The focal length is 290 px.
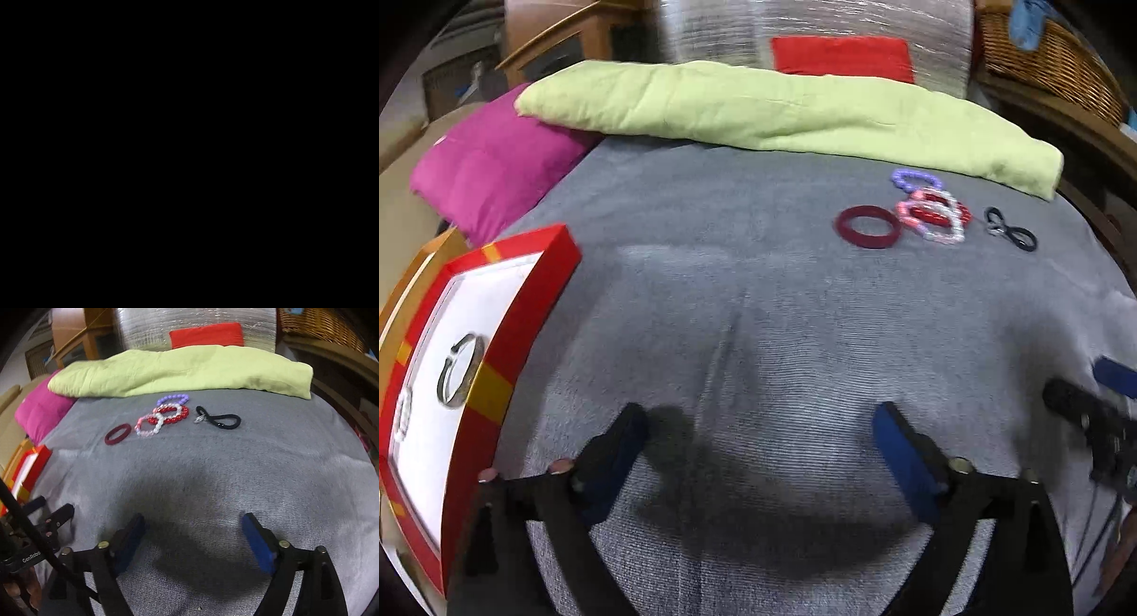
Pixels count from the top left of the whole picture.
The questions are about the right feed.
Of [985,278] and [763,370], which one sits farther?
[985,278]

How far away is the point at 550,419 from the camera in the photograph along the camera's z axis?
11.2 centimetres

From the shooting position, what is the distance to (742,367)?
0.129m

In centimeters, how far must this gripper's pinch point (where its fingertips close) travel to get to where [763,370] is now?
1.5

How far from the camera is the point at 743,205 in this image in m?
0.221

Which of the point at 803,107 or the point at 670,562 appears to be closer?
the point at 670,562

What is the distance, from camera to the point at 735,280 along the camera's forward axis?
166mm

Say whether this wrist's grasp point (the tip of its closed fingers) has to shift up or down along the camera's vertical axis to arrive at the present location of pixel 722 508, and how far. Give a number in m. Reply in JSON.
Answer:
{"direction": "down", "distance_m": 0.032}

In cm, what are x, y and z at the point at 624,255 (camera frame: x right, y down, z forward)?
(-9.6, -5.1, 19.0)

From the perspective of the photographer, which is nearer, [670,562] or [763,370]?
[670,562]

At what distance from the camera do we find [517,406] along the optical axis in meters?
0.115

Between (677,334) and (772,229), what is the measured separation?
10.4cm

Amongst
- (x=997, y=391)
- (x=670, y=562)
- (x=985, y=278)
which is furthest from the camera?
(x=985, y=278)

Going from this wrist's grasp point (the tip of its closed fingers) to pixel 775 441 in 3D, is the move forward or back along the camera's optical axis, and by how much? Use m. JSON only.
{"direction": "back", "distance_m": 0.024}

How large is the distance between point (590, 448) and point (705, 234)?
6.38 inches

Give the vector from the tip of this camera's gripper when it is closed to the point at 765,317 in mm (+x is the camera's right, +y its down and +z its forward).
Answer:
(4, -39, 17)

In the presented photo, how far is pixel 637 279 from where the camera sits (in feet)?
0.567

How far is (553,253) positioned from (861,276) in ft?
0.645

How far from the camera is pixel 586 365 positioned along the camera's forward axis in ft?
0.434

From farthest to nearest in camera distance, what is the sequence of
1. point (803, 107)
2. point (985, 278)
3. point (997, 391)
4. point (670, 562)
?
point (803, 107) → point (985, 278) → point (997, 391) → point (670, 562)

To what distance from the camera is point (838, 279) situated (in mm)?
161

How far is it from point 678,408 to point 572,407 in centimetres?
5.7

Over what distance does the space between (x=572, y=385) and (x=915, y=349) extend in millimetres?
173

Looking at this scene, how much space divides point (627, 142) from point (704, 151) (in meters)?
0.141

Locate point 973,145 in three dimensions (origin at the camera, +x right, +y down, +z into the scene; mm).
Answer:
(300, -250, 260)

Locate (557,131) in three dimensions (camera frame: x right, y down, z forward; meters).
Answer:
(-0.306, -0.297, 0.290)

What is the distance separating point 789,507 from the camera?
90mm
